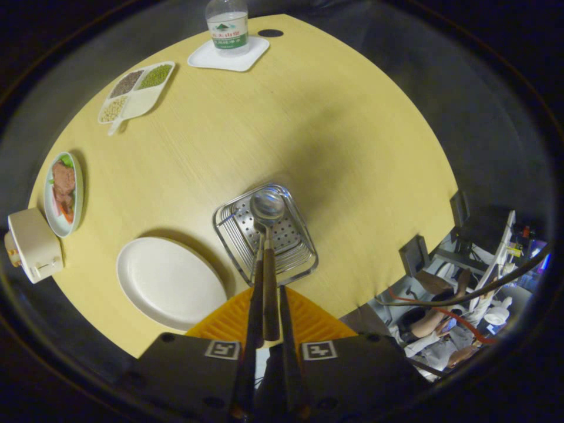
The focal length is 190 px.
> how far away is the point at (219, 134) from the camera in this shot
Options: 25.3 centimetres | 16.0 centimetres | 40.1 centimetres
25.3 centimetres
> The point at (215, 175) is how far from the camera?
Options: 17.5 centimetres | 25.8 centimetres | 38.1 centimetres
25.8 centimetres
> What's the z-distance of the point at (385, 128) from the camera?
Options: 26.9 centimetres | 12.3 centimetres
26.9 centimetres
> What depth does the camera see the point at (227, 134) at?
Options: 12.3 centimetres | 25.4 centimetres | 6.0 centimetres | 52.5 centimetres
25.4 centimetres
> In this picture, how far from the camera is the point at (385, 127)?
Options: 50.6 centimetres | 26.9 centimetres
26.9 centimetres
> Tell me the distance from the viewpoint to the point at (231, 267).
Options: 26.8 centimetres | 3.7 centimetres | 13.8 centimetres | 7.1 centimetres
26.8 centimetres
